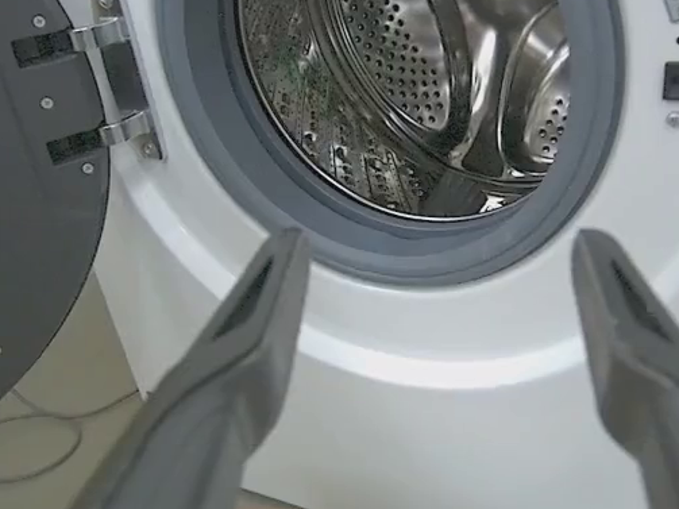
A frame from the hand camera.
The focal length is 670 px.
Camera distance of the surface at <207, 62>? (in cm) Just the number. 52.0
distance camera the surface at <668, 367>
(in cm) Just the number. 7.7
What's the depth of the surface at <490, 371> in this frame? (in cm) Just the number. 49.1
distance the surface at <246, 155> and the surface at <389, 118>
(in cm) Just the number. 35.0
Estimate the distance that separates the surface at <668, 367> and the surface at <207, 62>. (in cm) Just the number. 49.3
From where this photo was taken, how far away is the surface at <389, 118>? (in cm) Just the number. 85.4
